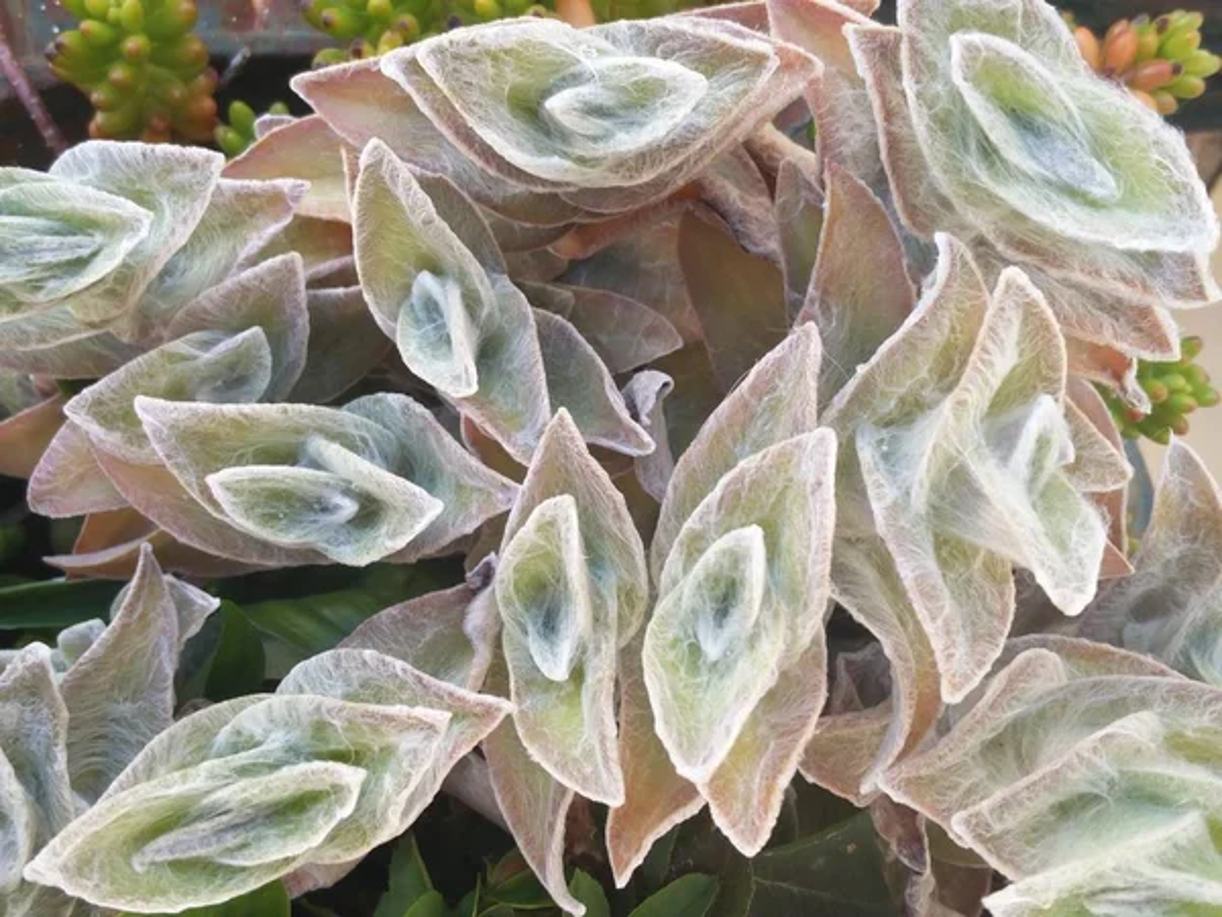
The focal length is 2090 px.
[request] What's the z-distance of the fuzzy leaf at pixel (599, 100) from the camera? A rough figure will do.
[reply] Around 30 centimeters.
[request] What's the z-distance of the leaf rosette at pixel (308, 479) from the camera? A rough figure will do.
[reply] Around 30 centimeters.
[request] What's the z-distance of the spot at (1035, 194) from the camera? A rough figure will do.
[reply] Around 30 centimeters.
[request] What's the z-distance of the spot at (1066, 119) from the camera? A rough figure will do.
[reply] Around 30 centimeters.
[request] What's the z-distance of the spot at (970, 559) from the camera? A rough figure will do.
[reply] Around 30 centimeters.
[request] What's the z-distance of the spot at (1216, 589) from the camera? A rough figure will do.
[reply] Around 33 centimeters.
